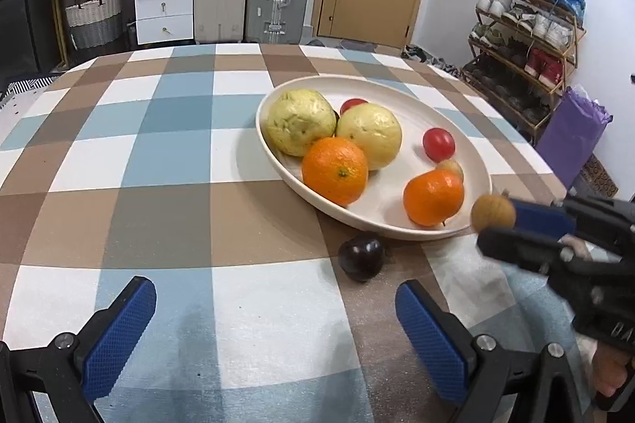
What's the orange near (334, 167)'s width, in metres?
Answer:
I'd put it at 0.04 metres.
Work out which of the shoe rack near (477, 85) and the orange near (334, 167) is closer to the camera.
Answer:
That would be the orange.
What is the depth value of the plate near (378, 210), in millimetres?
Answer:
Approximately 185 millimetres.
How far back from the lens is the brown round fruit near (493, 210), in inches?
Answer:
4 inches or so.
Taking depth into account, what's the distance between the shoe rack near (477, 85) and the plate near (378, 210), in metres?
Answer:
Estimated: 2.11 metres.
